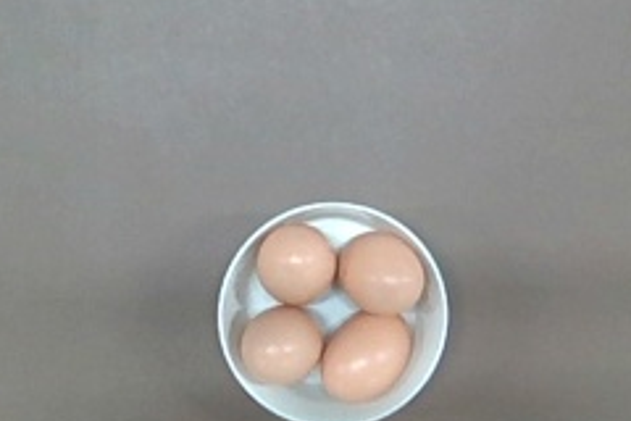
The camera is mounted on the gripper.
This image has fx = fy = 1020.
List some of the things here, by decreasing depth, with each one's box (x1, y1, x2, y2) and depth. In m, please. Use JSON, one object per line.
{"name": "brown egg", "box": [321, 313, 413, 403], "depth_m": 0.528}
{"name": "brown egg", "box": [339, 232, 426, 316], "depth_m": 0.524}
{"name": "brown egg", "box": [239, 305, 323, 384], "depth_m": 0.523}
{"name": "brown egg", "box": [255, 224, 337, 305], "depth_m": 0.520}

